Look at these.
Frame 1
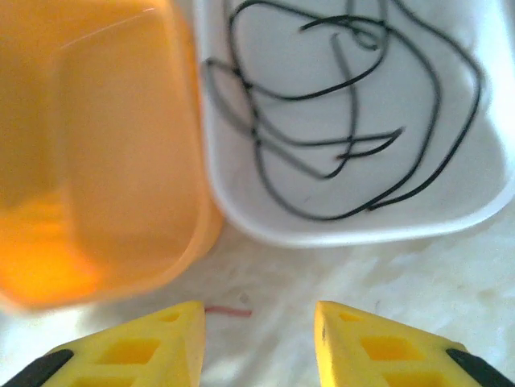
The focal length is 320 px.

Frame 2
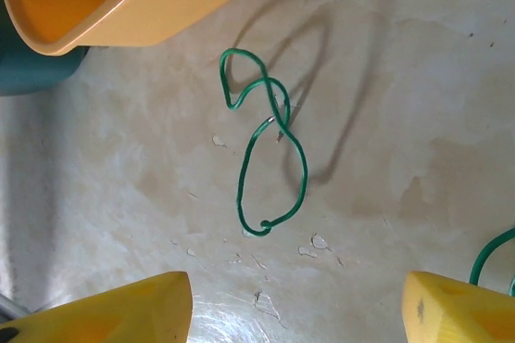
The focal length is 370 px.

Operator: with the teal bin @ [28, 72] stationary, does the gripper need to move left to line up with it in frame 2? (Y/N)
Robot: Y
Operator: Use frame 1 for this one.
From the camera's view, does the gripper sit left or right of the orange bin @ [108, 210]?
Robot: right
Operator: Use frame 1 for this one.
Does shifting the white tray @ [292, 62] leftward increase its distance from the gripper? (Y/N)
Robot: N
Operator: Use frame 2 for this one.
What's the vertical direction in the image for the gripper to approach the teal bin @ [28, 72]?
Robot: up
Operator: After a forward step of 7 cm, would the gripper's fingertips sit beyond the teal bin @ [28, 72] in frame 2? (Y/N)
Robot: N
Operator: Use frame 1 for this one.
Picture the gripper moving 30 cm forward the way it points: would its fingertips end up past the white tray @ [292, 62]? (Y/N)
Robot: Y
